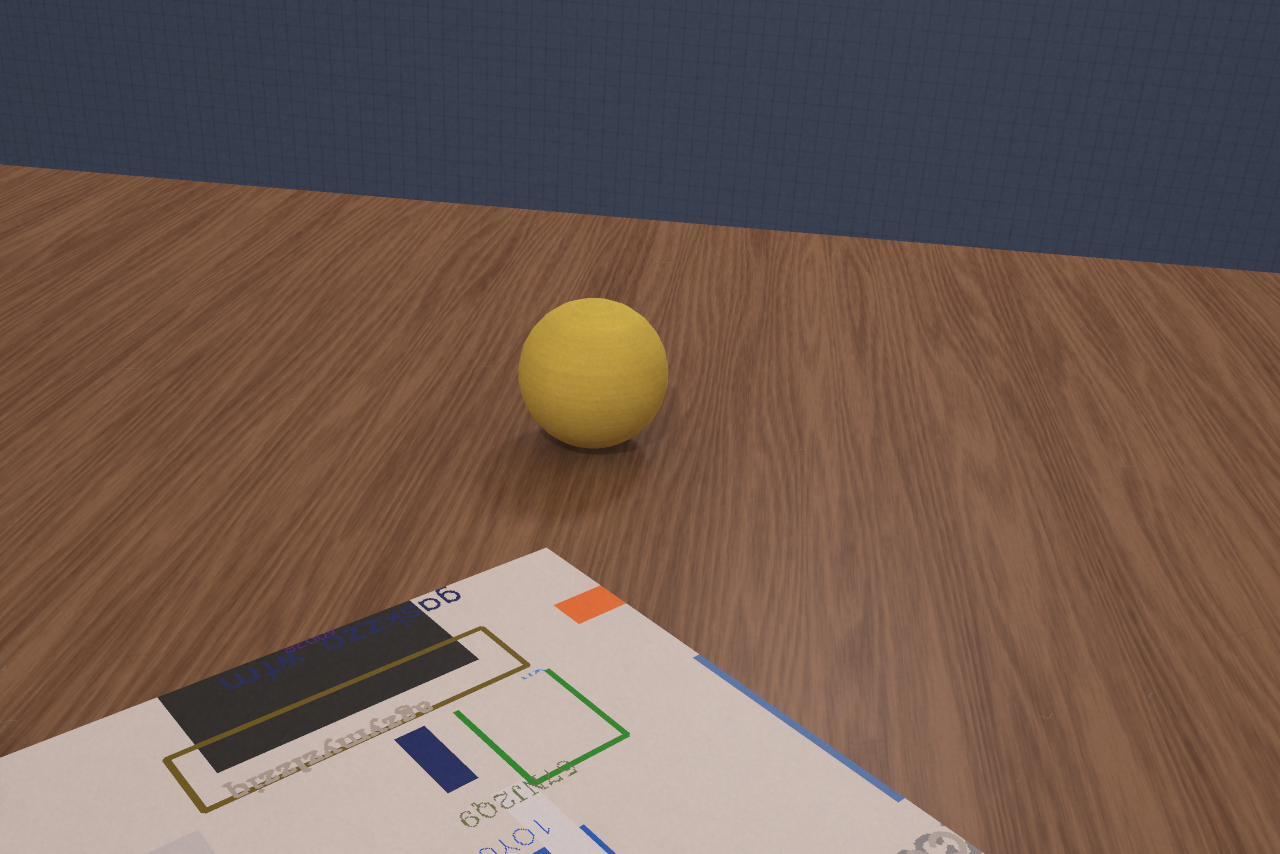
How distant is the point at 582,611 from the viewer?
253 millimetres

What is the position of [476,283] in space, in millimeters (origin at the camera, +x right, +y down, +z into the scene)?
(-63, -56, 482)

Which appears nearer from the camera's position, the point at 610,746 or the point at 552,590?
the point at 610,746

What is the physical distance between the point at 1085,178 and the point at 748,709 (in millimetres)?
2439

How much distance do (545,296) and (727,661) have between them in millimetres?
233

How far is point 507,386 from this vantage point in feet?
1.298

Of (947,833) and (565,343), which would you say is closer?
(947,833)

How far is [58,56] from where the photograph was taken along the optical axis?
276.8cm

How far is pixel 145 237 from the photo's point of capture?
1.676 feet

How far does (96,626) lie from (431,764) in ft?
0.338

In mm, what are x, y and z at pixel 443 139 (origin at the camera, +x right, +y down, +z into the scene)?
(-423, -619, 2672)

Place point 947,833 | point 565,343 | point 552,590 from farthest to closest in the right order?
1. point 565,343
2. point 552,590
3. point 947,833

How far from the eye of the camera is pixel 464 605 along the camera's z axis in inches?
9.95

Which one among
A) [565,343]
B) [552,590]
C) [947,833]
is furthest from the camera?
[565,343]

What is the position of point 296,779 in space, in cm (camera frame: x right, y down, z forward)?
(-5.7, 5.8, 20.5)

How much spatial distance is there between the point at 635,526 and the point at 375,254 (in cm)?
23.5

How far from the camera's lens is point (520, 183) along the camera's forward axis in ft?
8.790

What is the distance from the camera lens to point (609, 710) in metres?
0.225

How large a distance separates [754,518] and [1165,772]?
119 millimetres

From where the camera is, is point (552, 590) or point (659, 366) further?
point (659, 366)

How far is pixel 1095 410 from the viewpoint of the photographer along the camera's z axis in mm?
404

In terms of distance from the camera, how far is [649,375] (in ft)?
1.117

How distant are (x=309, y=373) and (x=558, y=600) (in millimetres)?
174
